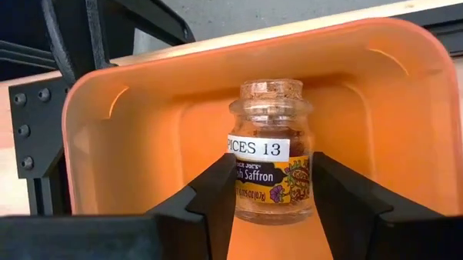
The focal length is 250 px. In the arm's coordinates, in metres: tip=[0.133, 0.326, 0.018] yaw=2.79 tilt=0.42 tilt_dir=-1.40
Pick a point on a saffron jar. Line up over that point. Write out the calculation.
Saffron jar: pixel (268, 164)
Spot straight below the gripper: (271, 167)
Error right in the image: about 0.002 m
Error up in the image: about 0.004 m
Image right, in the arm's axes = (cos(yaw), sin(yaw)) = (cos(2.79), sin(2.79)) = (-0.939, 0.344)
Image up, in the arm's axes = (-sin(yaw), cos(yaw)) = (-0.344, -0.939)
Move = error right * image right + error up * image up = 0.002 * (-0.939, 0.344) + 0.004 * (-0.344, -0.939) = (-0.003, -0.003) m
Goal = tip + move = (0.133, 0.326) + (-0.003, -0.003) = (0.130, 0.323) m
Length of the move = sqrt((-0.003)^2 + (-0.003)^2) = 0.004 m
Lined up before the move (within 0.02 m)? 0.004 < 0.02, so yes
